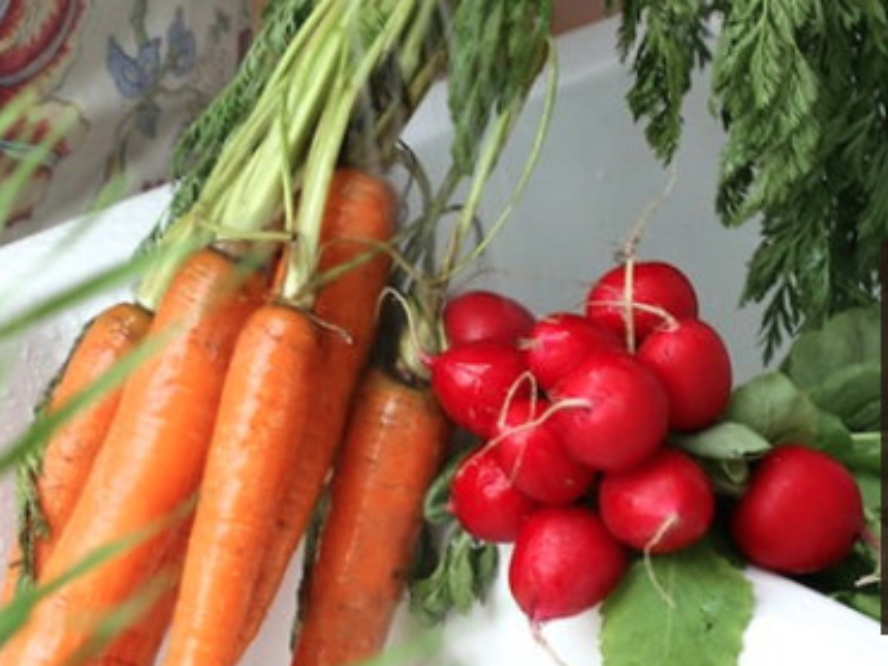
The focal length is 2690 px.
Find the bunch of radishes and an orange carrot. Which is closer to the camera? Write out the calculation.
Bunch of radishes: at (617, 442), depth ~ 62.9 cm
Orange carrot: at (118, 516), depth ~ 69.4 cm
Depths: 62.9 < 69.4
Closer to the camera: bunch of radishes
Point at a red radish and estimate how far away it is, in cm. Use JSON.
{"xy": [798, 512], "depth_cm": 64.0}
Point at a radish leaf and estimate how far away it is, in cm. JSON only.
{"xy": [674, 631], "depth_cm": 63.3}
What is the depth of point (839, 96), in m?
0.734
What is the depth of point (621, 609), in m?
0.645
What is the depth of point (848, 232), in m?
0.760
